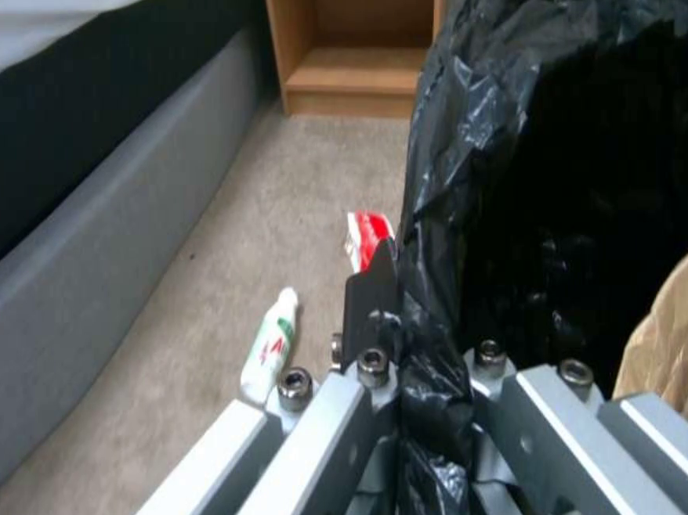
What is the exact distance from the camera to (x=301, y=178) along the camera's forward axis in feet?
2.722

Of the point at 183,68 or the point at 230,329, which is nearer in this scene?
the point at 230,329

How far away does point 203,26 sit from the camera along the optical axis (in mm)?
711

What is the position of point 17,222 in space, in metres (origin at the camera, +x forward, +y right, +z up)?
(0.450, -0.381, 0.030)

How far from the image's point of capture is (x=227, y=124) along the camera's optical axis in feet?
2.721

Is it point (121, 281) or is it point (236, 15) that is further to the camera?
point (236, 15)

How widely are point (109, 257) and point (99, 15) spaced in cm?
24.3

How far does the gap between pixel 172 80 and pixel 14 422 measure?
43.6 centimetres

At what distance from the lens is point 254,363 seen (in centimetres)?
49.6

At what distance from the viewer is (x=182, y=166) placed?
68.8 cm

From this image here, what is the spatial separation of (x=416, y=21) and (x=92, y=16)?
825 millimetres

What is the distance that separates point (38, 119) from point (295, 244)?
383 mm

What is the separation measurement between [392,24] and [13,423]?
3.452ft

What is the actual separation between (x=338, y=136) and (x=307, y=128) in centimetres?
8.7

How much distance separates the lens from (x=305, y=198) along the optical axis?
0.783m

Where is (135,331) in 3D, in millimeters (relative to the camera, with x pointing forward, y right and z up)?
(613, -333, -89)

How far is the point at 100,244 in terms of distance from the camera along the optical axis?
1.742 ft

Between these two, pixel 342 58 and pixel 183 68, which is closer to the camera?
pixel 183 68

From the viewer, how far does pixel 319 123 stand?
3.147 feet

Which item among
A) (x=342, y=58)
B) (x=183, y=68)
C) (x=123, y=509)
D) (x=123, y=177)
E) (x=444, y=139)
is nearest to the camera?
(x=444, y=139)

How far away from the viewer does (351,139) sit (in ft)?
2.958

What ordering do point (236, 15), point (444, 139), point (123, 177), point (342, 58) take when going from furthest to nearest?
point (342, 58) > point (236, 15) > point (123, 177) > point (444, 139)

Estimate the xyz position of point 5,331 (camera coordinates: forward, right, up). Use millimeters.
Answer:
(431, -381, -63)
